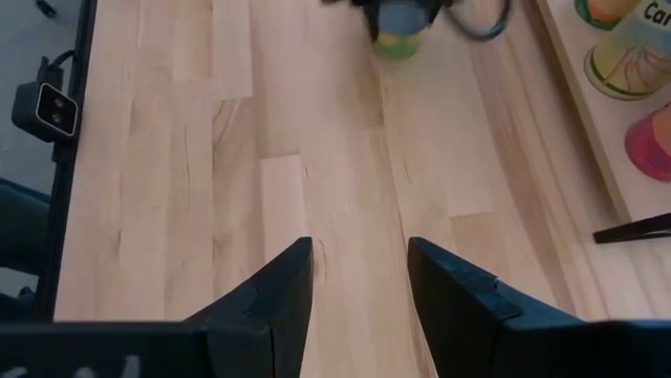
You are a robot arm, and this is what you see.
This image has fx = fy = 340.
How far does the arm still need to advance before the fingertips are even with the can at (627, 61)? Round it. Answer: 0.22m
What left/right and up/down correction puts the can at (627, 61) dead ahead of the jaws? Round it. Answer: Right 0.24m, up 0.06m
